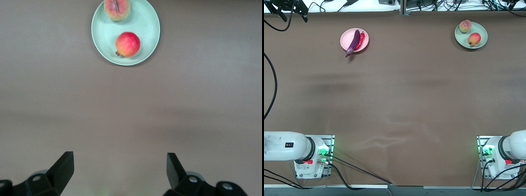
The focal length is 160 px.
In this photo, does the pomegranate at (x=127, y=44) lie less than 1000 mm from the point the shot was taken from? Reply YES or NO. YES.
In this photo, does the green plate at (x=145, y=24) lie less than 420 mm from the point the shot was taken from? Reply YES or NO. NO.
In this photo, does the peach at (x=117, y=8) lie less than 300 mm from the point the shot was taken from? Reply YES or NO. NO.
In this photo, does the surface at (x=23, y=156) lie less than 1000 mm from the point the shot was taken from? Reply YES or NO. YES.
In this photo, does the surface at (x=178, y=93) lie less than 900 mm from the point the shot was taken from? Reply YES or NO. YES.
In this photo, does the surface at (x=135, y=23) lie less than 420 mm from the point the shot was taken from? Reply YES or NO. NO.
